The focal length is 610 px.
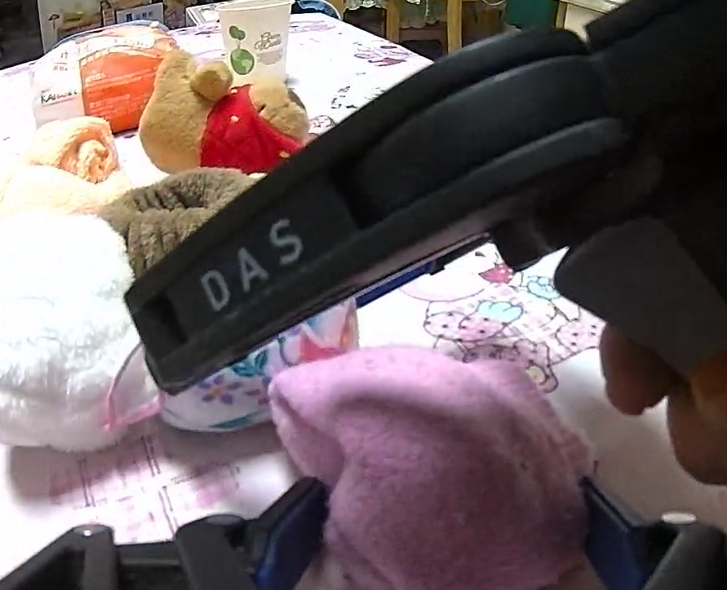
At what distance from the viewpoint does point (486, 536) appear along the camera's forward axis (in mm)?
110

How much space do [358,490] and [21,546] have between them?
0.364 feet

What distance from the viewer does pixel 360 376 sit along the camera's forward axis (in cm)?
12.8

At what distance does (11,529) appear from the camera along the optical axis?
0.497 feet

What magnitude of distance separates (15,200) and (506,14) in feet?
6.08

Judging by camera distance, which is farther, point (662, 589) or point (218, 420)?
point (218, 420)

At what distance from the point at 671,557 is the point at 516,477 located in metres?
0.04

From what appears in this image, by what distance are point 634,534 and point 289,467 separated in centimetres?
10.5

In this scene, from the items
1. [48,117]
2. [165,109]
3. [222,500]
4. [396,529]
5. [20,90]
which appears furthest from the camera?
[20,90]

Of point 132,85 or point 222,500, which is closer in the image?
point 222,500

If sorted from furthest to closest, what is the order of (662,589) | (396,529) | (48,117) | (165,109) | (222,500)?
1. (48,117)
2. (165,109)
3. (222,500)
4. (396,529)
5. (662,589)

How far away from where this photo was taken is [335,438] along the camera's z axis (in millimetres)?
123

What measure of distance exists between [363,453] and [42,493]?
11.4 centimetres

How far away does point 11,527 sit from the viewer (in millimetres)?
152

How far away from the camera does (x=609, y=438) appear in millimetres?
177

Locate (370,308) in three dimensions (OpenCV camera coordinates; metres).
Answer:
(0.003, 0.005, 0.240)

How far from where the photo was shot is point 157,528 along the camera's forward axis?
6.04 inches

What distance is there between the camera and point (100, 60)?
39.9 centimetres

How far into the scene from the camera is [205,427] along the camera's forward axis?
17.4cm

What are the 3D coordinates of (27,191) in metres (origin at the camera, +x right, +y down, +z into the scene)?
(-0.152, -0.048, 0.242)

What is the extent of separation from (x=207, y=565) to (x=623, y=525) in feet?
0.24

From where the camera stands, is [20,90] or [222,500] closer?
[222,500]

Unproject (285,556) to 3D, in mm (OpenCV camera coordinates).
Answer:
(-15, 47, 103)
